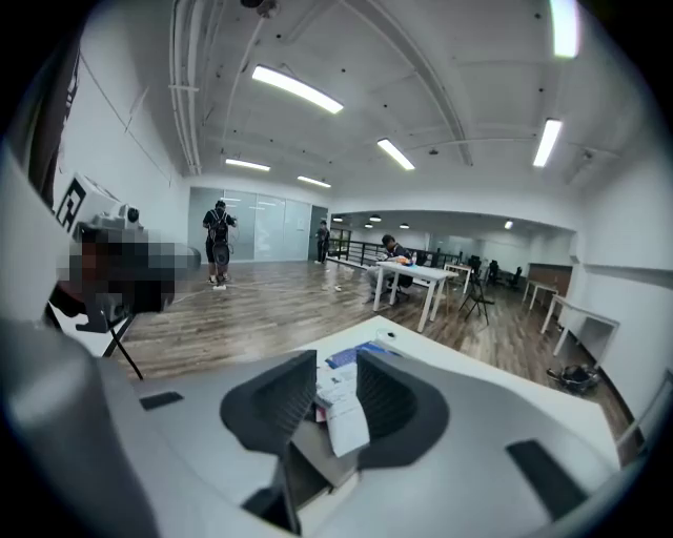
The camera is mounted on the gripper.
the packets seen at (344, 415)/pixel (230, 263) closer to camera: the packets seen at (344, 415)
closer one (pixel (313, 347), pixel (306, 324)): pixel (313, 347)
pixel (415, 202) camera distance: 4.03m
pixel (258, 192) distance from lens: 4.59m
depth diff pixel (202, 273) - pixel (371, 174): -1.93m
